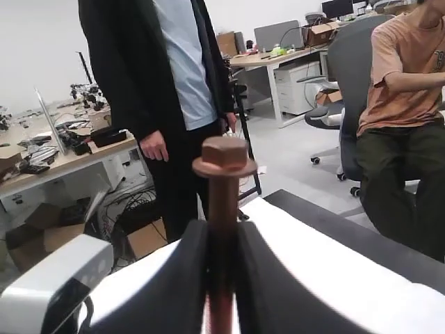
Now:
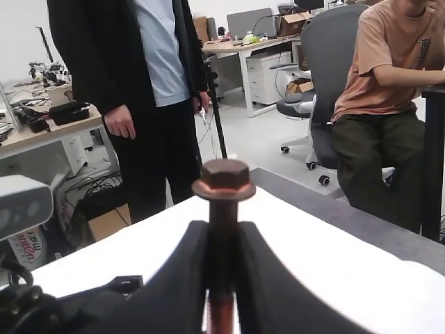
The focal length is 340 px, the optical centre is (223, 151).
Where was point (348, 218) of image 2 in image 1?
[363, 240]
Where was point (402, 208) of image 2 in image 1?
[433, 222]
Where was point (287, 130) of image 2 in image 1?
[317, 140]
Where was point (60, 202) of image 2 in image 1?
[102, 218]
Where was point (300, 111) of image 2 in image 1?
[328, 124]
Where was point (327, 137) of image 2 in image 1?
[352, 149]
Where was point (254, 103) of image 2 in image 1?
[283, 113]
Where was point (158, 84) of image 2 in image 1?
[187, 109]
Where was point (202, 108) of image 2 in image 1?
[230, 128]
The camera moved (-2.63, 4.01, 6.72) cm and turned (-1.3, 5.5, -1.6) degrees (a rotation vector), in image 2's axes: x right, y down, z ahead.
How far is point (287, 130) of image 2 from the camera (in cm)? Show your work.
Same point in image 1: (317, 140)
Lens distortion: small
Corrected for the turn = (317, 140) rotated by (1.3, -5.5, 1.6) degrees = (283, 135)
Parallax in y = 135 - 130 = 5 px, too small to triangulate
Depth by eye ≈ 295.7 cm
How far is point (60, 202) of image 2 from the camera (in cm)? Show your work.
Same point in image 1: (102, 218)
Lens distortion: small
Corrected for the turn = (102, 218) rotated by (1.3, -5.5, 1.6) degrees = (63, 209)
Parallax in y = 209 - 202 = 7 px, too small to triangulate
Depth by eye ≈ 188.0 cm
